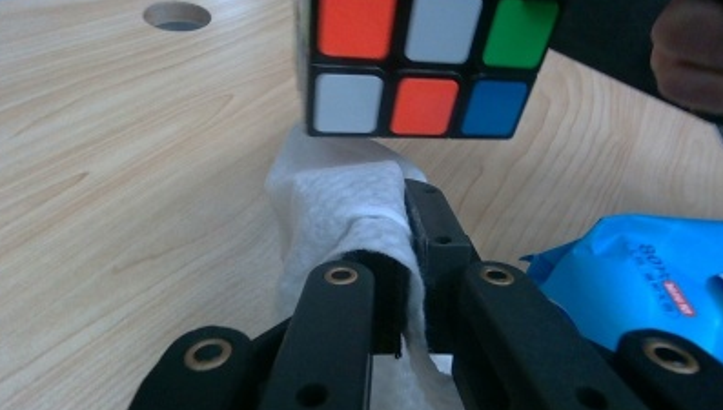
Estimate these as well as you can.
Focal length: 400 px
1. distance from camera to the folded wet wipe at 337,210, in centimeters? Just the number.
9.6
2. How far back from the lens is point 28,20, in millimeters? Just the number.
267
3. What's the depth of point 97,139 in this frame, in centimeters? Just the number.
21.1
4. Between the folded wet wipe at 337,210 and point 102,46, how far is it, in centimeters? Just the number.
26.3
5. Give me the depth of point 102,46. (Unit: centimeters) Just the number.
26.4
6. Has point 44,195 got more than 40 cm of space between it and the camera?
no
